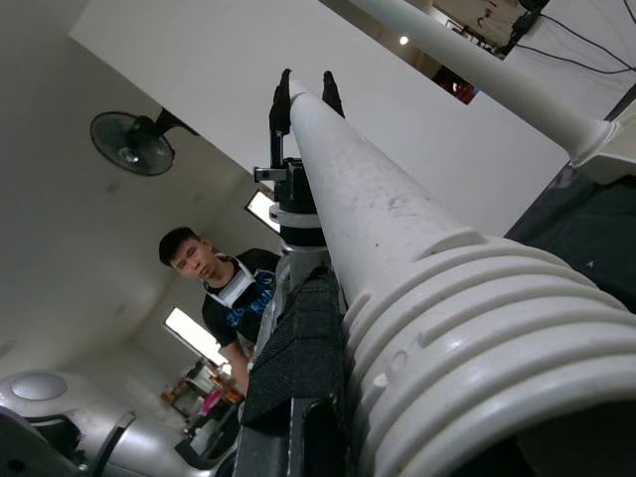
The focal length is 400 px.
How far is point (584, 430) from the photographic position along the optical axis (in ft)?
0.22

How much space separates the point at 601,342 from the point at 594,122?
44.7 cm

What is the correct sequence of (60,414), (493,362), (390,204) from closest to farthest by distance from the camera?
(493,362), (390,204), (60,414)

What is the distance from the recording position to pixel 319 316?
0.245ft

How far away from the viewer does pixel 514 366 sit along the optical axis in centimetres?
5.7

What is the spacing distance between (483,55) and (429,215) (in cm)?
42.5

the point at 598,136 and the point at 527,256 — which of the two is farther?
the point at 598,136

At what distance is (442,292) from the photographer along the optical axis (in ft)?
0.23

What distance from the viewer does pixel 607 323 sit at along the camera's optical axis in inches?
2.48

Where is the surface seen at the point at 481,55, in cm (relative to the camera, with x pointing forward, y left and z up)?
(43.3, -18.4, 19.6)

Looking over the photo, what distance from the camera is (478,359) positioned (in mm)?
61

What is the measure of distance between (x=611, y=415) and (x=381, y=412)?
0.04 meters

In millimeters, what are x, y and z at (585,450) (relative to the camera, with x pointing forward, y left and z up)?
(68, -46, -37)

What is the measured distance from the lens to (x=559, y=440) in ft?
0.22

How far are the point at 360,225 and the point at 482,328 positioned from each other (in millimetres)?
44

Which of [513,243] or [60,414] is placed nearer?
[513,243]

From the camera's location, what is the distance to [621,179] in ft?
1.31

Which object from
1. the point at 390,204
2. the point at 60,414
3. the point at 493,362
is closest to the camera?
the point at 493,362

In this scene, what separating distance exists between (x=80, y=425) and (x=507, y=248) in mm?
379

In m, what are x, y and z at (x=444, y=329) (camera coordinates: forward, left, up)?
(0.068, -0.022, -0.016)

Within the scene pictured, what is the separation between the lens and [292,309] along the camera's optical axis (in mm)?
80

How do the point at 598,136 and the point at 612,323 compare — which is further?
the point at 598,136
